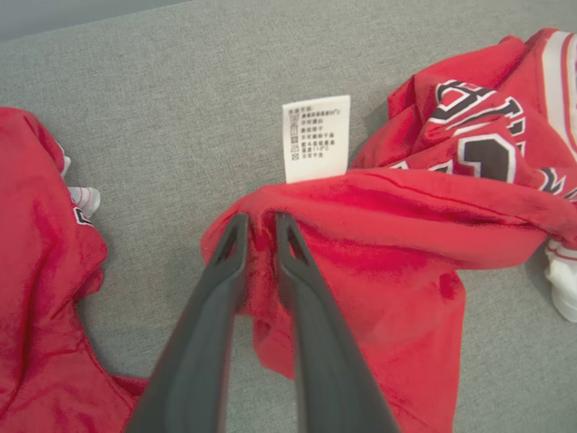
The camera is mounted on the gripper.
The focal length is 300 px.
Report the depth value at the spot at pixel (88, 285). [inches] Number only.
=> 6.8
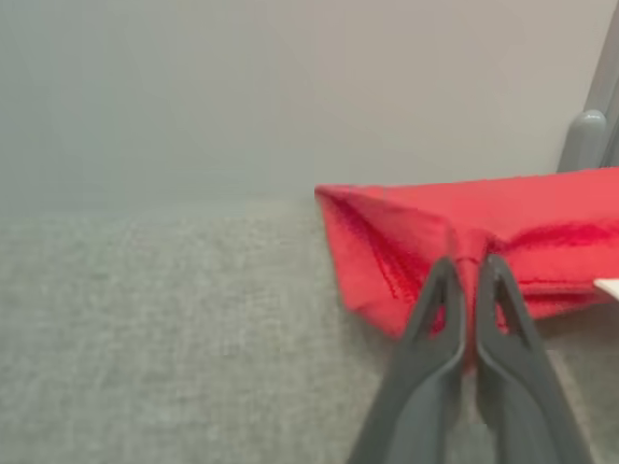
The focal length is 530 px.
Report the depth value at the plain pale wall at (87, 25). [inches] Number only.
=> 16.6
